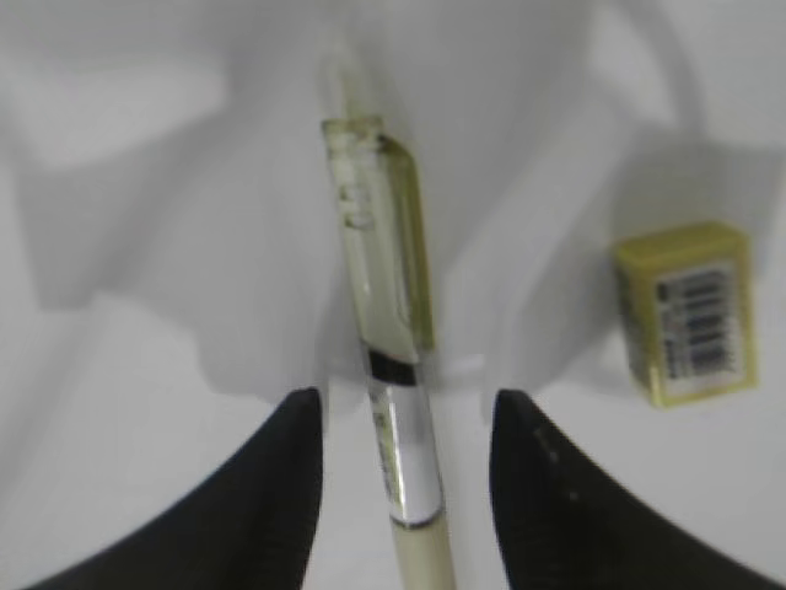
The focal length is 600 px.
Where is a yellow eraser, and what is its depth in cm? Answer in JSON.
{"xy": [683, 277], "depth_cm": 11.2}
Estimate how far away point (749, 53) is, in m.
0.108
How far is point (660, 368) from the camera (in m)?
0.117
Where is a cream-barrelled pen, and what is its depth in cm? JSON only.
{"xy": [375, 177], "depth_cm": 11.1}
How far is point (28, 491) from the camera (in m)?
0.131
